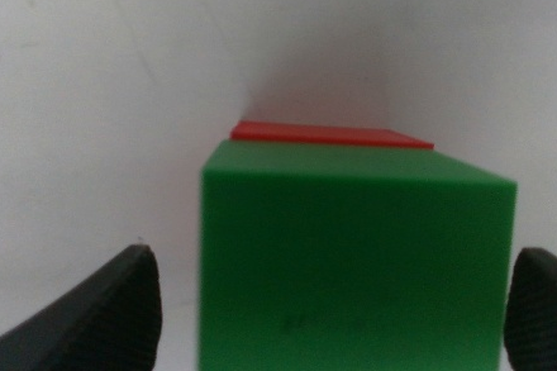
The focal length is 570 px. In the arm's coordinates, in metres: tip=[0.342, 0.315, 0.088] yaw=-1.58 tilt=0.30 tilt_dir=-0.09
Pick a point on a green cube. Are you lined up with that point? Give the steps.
Green cube: pixel (356, 251)
Where the gripper would land: (330, 294)
Gap right in the image ≈ 0.003 m
Gap up in the image ≈ 0.013 m
Image right, in the arm's axes = (cos(yaw), sin(yaw)) = (cos(-1.58), sin(-1.58)) = (-0.009, -1.000)
Image up, in the arm's axes = (-sin(yaw), cos(yaw)) = (1.000, -0.009)
Move = gap right × image right + gap up × image up = 0.003 × (-0.009, -1.000) + 0.013 × (1.000, -0.009) = (0.013, -0.003) m
New position = tip + move = (0.342, 0.315) + (0.013, -0.003) = (0.355, 0.312) m
Length of the move = √(0.013² + (-0.003)²) = 0.013 m
Lined up (within 0.02 m)? 0.013 < 0.02, so yes
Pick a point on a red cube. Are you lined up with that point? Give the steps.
Red cube: pixel (329, 136)
Where the gripper would land: (330, 294)
Gap right in the image ≈ 0.004 m
Gap up in the image ≈ 0.031 m
Image right, in the arm's axes = (cos(yaw), sin(yaw)) = (cos(-1.58), sin(-1.58)) = (-0.009, -1.000)
Image up, in the arm's axes = (-sin(yaw), cos(yaw)) = (1.000, -0.009)
Move = gap right × image right + gap up × image up = 0.004 × (-0.009, -1.000) + 0.031 × (1.000, -0.009) = (0.031, -0.004) m
New position = tip + move = (0.342, 0.315) + (0.031, -0.004) = (0.373, 0.311) m
Length of the move = √(0.031² + (-0.004)²) = 0.031 m
Lined up (within 0.02 m)? 0.031 ≥ 0.02, so no
